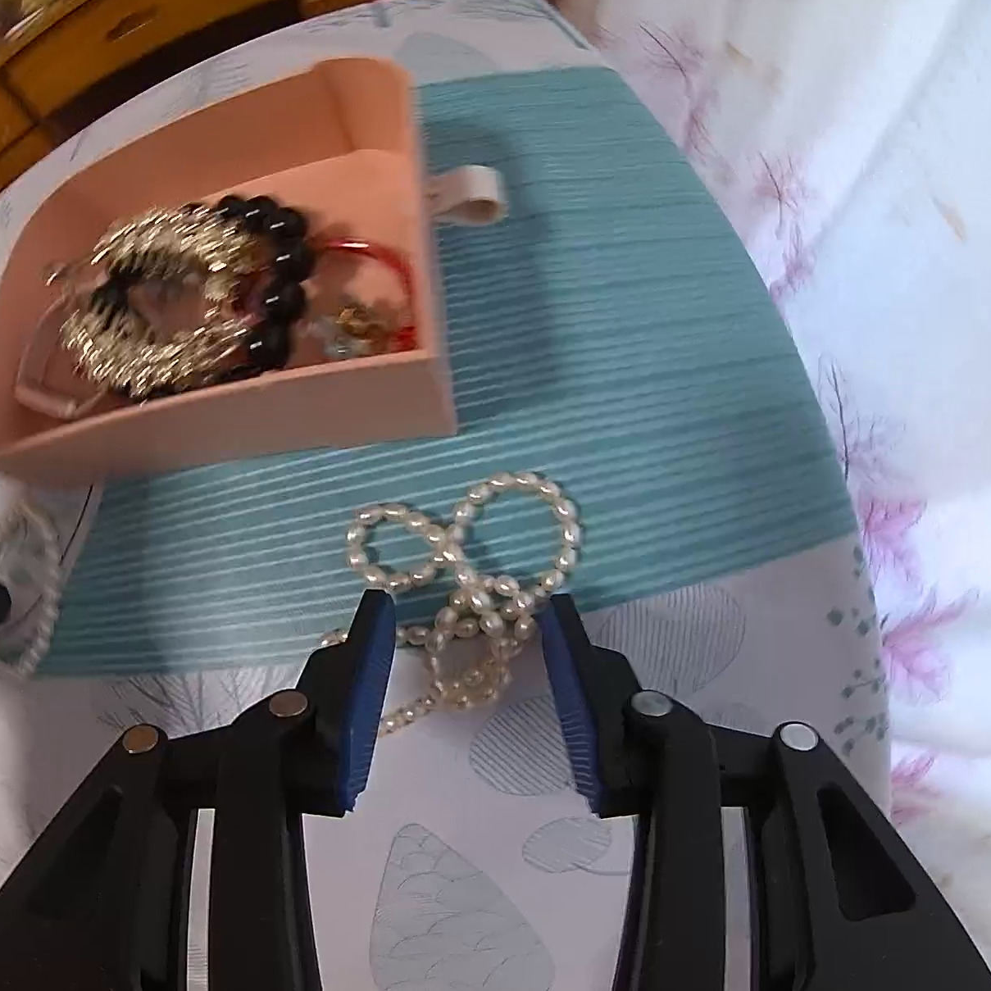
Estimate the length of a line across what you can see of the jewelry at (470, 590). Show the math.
Real size ≈ 4.9 cm
Edge pixels: (451, 514), (497, 696)
Apparent size = sqrt((497 - 451)^2 + (696 - 514)^2) = 188 px
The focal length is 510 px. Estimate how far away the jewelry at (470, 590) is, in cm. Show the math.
Distance from the camera = focal length * real size / apparent size = 510 * 4.9 / 188 = 13.3 cm
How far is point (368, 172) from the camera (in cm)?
16.1
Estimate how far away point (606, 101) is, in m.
0.16
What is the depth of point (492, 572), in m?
0.13
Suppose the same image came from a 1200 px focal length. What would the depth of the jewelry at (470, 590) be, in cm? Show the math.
Distance from the camera = focal length * real size / apparent size = 1200 * 4.9 / 188 = 31.3 cm
